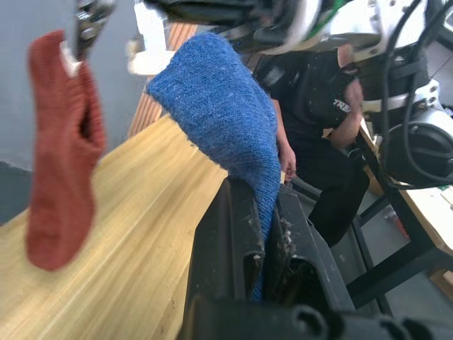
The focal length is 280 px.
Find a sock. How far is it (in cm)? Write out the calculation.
Pixel: (209, 92)
Edges: (176, 53), (279, 184)
Size in pixels = √((279 − 176)² + (184 − 53)²) = 167 px
Actual size ≈ 4.6 cm
Depth = focal length × actual size / size in pixels = 280 × 4.6 / 167 = 7.7 cm
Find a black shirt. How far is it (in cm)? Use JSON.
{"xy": [307, 83], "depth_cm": 98.6}
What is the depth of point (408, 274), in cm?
69.9
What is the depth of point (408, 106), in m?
0.250
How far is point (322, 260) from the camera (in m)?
0.063
